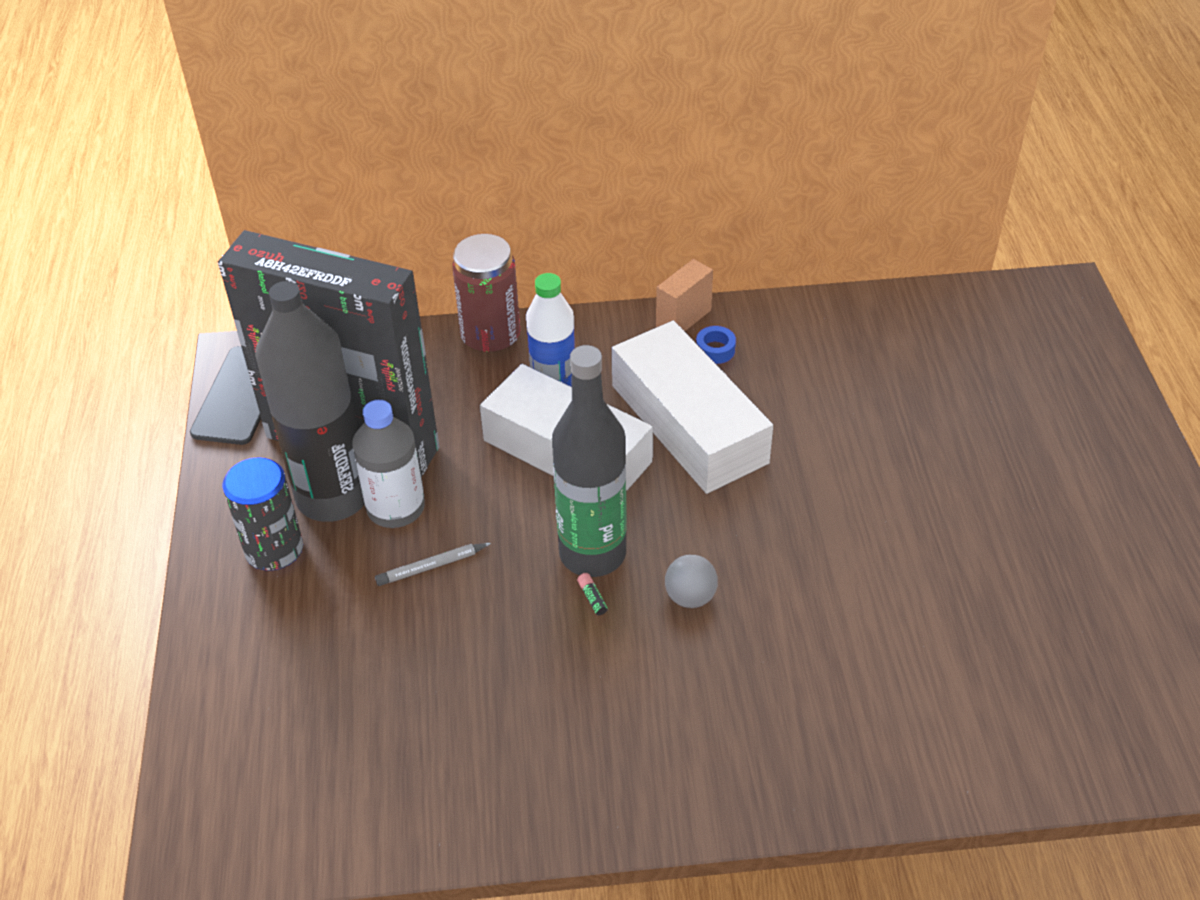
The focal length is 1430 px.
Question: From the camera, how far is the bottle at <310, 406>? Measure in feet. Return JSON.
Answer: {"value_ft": 4.9}

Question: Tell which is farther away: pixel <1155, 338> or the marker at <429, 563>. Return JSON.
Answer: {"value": "pixel <1155, 338>"}

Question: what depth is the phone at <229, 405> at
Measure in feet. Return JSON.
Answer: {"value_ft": 5.8}

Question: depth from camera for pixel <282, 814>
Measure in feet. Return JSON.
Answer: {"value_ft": 4.6}

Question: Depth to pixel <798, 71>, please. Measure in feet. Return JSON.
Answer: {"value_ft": 6.7}

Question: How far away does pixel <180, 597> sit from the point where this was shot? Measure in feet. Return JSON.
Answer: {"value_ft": 5.2}

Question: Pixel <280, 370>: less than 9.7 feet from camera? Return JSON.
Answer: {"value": true}

